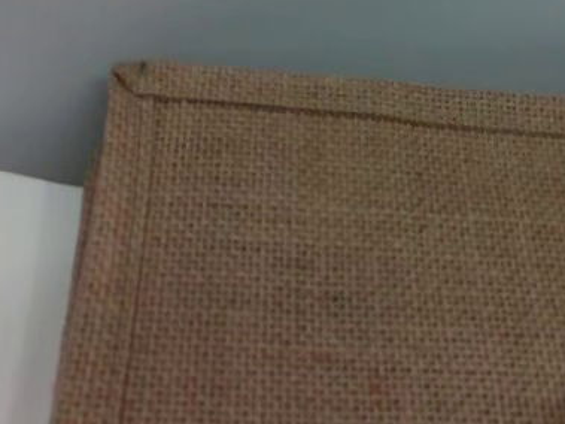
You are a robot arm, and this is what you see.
The surface at (458,85) closer than the surface at (501,303)? Yes or no?
No
The surface at (286,251) closer than the surface at (522,11)? Yes or no?
Yes
How far is the surface at (43,76) from me, looking through this camera (centimeters)?
29.5 centimetres
How far is the surface at (43,76) away from the surface at (501,303) (centimeters)?
15.9 centimetres
Say the depth of the surface at (544,8). Give it in centimeters.
32.6 centimetres
